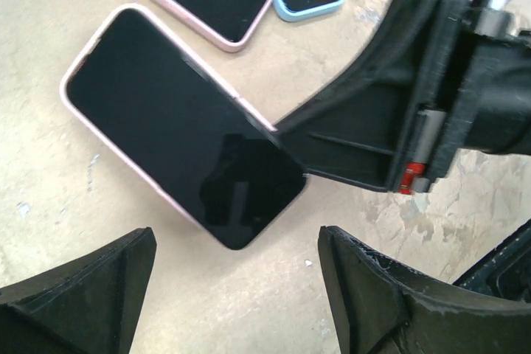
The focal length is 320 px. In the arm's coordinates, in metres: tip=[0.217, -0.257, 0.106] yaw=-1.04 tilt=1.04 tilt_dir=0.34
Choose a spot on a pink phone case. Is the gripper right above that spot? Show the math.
Pink phone case: at (192, 57)
Spot straight below the gripper: (217, 234)
Offset right in the picture ≈ -0.022 m
Offset up in the picture ≈ 0.100 m
Picture right, in the arm's axes = (cos(yaw), sin(yaw)) = (cos(-1.04), sin(-1.04)) = (0.506, -0.862)
Picture up, in the arm's axes = (-sin(yaw), cos(yaw)) = (0.862, 0.506)
Move = offset right * picture right + offset up * picture up = -0.022 * (0.506, -0.862) + 0.100 * (0.862, 0.506) = (0.075, 0.070) m
Target = tip + move = (0.217, -0.257) + (0.075, 0.070) = (0.292, -0.187) m
Distance to move = sqrt(0.075^2 + 0.070^2) = 0.103 m
Lined up (within 0.02 m)? 0.103 >= 0.02, so no
